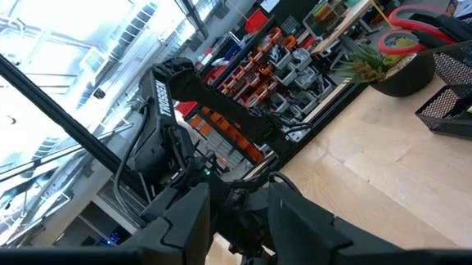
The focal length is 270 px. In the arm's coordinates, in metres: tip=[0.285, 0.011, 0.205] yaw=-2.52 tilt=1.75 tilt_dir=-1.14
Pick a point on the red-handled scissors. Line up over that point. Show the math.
Red-handled scissors: at (398, 17)
Spot straight below the gripper: below the picture
Offset right in the picture ≈ 0.293 m
Offset up in the picture ≈ 0.268 m
Picture right, in the arm's axes = (cos(yaw), sin(yaw)) = (cos(-2.52), sin(-2.52)) = (-0.813, -0.582)
Picture up, in the arm's axes = (-sin(yaw), cos(yaw)) = (0.582, -0.813)
Move = offset right * picture right + offset up * picture up = 0.293 * (-0.813, -0.582) + 0.268 * (0.582, -0.813) = (-0.082, -0.388) m
New position = tip + move = (0.285, 0.011) + (-0.082, -0.388) = (0.203, -0.377) m
Length of the move = sqrt((-0.082)^2 + (-0.388)^2) = 0.397 m
Lined up before moving (within 0.02 m)? 0.397 >= 0.02, so no
